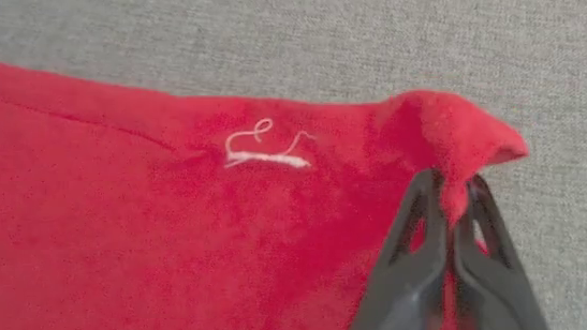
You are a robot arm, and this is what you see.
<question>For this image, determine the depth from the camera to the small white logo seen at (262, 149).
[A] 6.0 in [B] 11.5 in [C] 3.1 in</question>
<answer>[A] 6.0 in</answer>
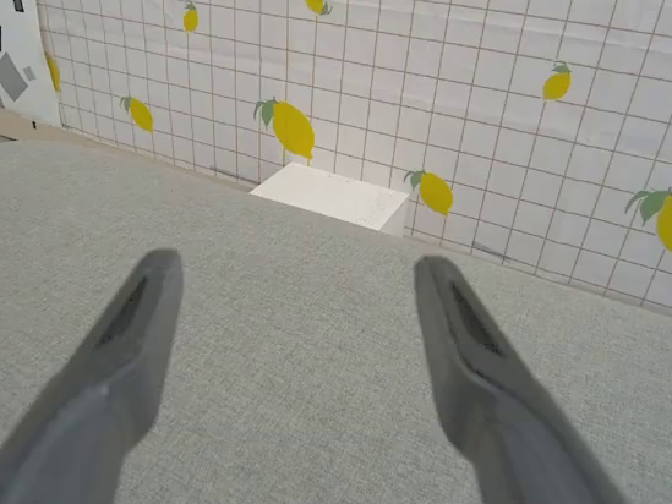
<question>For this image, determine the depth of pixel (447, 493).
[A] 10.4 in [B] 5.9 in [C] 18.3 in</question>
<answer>[A] 10.4 in</answer>
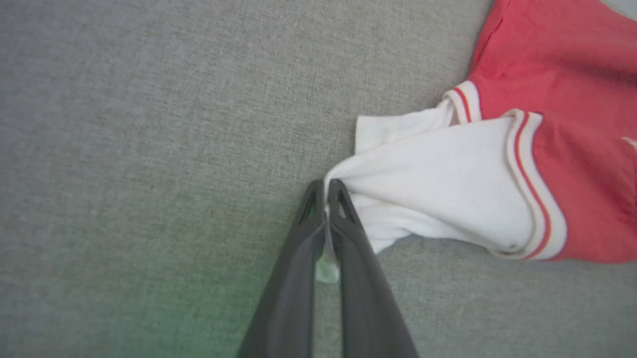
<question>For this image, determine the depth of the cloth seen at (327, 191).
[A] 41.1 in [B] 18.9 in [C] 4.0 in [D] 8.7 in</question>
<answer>[C] 4.0 in</answer>
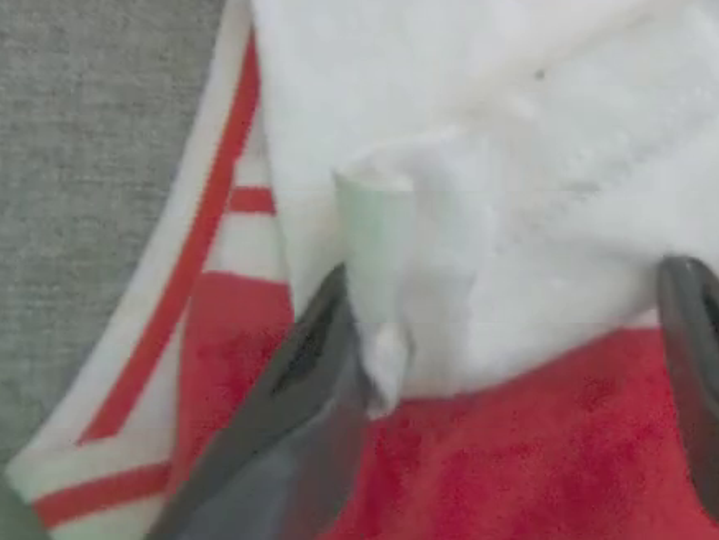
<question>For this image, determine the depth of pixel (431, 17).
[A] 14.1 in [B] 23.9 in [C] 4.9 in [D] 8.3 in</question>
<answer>[C] 4.9 in</answer>
